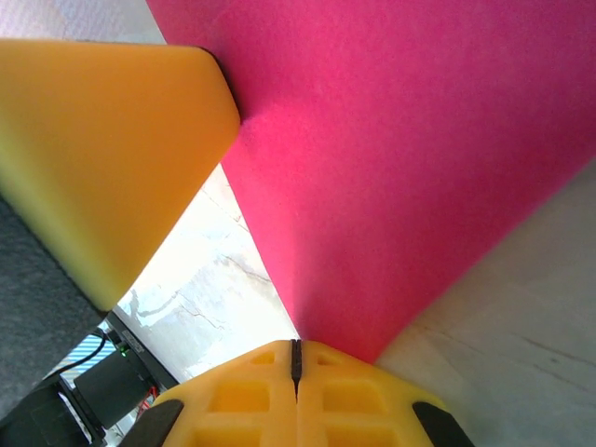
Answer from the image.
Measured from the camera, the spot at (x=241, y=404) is 73mm away.
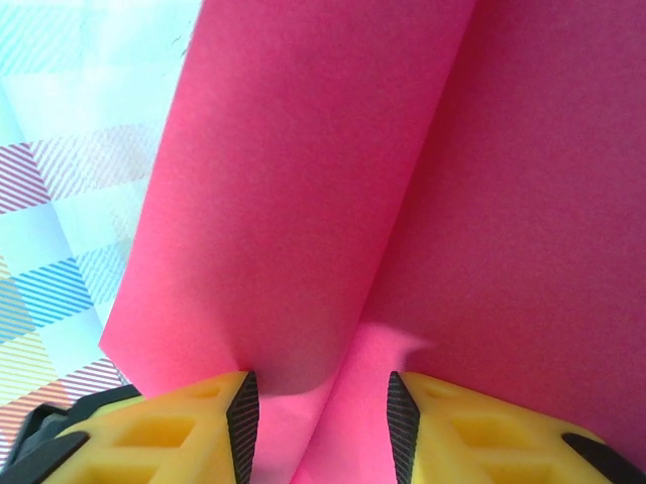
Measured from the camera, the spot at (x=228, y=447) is 69mm away.
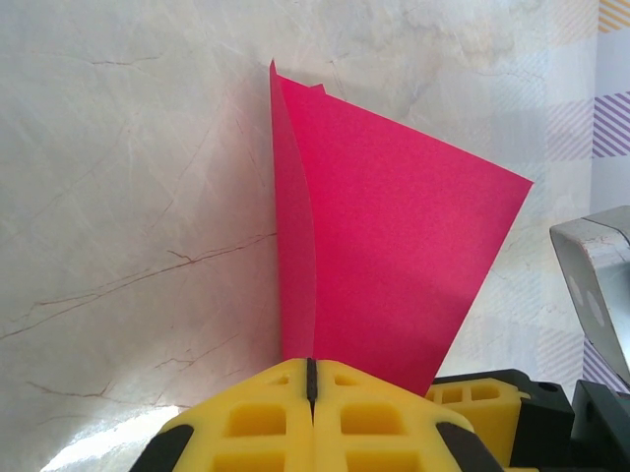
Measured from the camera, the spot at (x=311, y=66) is 139mm away.
